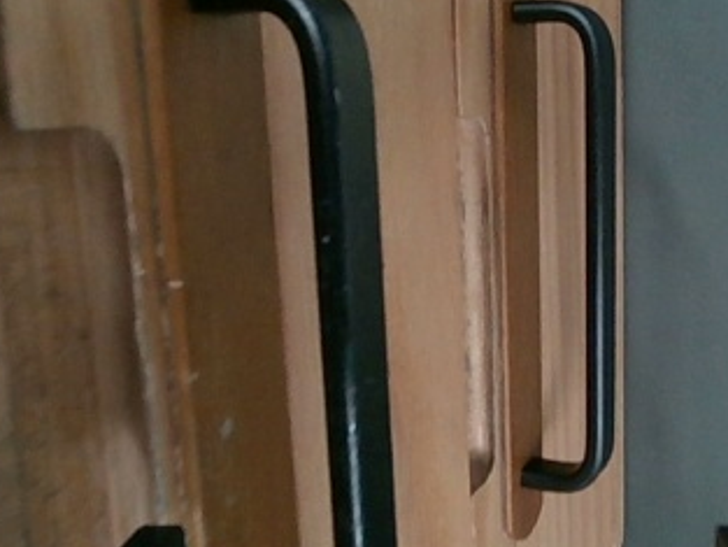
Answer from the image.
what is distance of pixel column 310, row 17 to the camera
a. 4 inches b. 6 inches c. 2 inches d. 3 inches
b.
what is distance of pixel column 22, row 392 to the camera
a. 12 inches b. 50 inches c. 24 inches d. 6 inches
d.
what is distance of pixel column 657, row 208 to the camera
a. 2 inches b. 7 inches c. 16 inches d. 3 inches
c.
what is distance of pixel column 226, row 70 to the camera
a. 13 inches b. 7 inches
b.
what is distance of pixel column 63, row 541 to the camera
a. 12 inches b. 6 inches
b.
